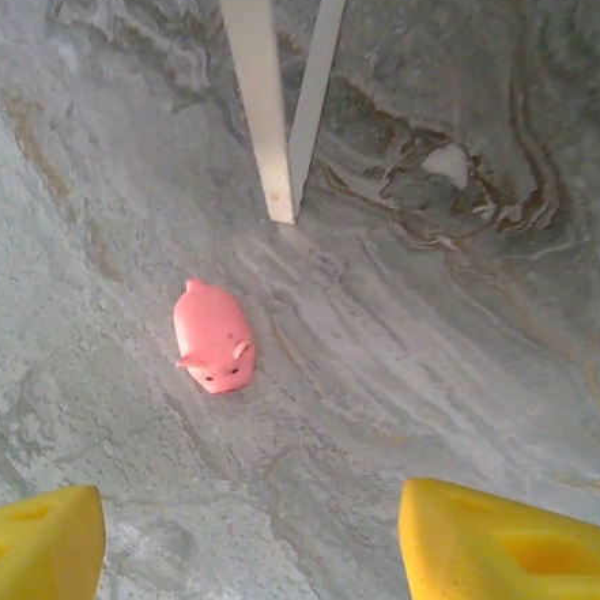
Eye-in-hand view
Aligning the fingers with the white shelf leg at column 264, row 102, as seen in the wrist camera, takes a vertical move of 6 centimeters up.
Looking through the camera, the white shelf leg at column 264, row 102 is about 15 centimeters away.
